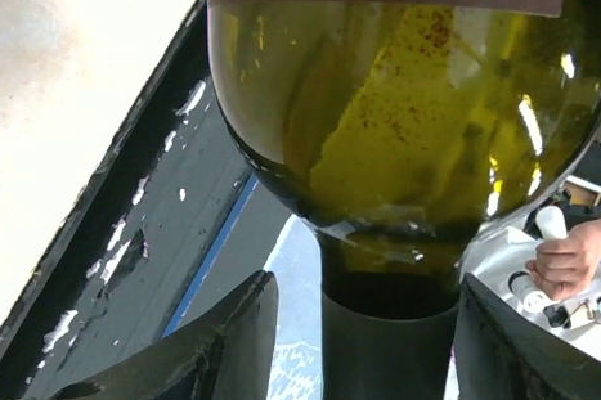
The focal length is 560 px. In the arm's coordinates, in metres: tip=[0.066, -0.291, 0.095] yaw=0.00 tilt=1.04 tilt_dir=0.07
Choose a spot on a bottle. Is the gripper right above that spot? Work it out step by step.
Bottle: pixel (412, 22)
Going straight down, the gripper lands at: (114, 163)
Gap right in the image ≈ -0.015 m (measured parallel to the ground, though from here the point appears right of the landing spot)
Gap up in the image ≈ 0.086 m
Image right, in the arm's axes = (cos(yaw), sin(yaw)) = (cos(0.00), sin(0.00)) = (1.000, 0.000)
Image up, in the arm's axes = (-sin(yaw), cos(yaw)) = (0.000, 1.000)
Move = gap right × image right + gap up × image up = -0.015 × (1.000, 0.000) + 0.086 × (0.000, 1.000) = (-0.015, 0.086) m
Goal = tip + move = (0.066, -0.291) + (-0.015, 0.086) = (0.051, -0.205) m
Distance to move = √((-0.015)² + 0.086²) = 0.087 m
Lined up (within 0.02 m)? 0.087 ≥ 0.02, so no
